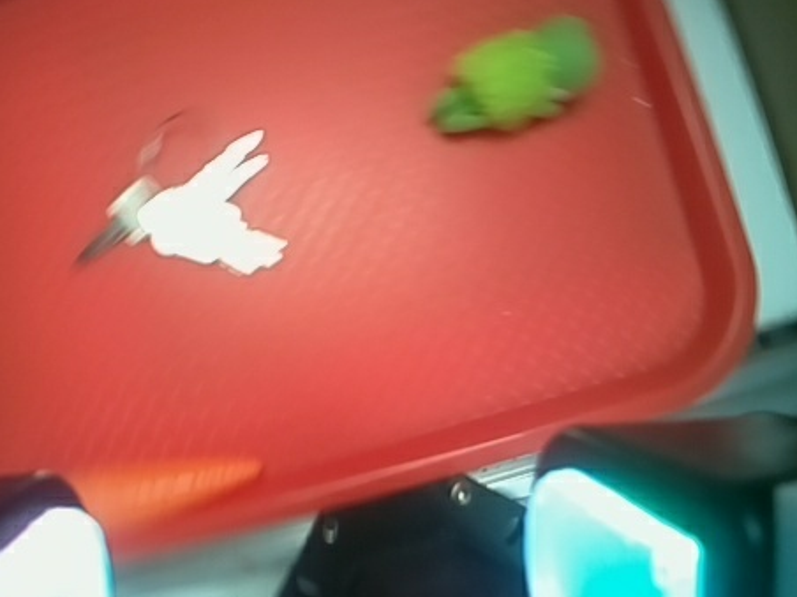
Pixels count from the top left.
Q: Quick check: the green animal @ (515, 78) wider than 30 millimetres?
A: yes
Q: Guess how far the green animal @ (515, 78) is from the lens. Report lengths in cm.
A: around 25.1 centimetres
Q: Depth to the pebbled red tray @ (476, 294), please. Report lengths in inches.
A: around 10.8 inches
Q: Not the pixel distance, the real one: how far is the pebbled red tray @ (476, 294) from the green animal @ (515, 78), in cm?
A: around 9.8 centimetres
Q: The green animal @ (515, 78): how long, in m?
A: around 0.077 metres
